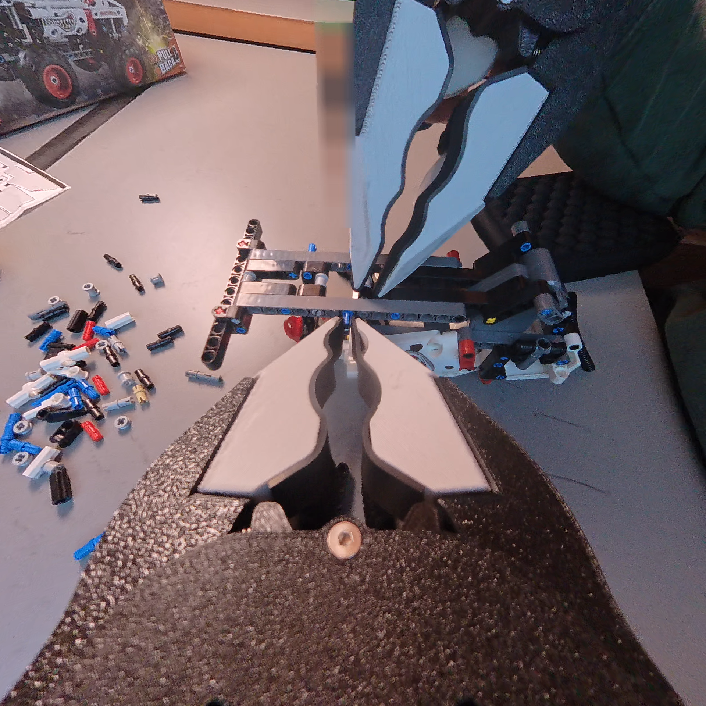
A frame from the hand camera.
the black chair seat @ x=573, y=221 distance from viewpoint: 266 mm.
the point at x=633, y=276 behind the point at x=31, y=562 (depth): 116 mm.
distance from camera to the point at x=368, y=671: 39 mm.
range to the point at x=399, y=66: 106 mm.
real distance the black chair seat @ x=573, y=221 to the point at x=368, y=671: 339 mm.
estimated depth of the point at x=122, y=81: 369 mm.
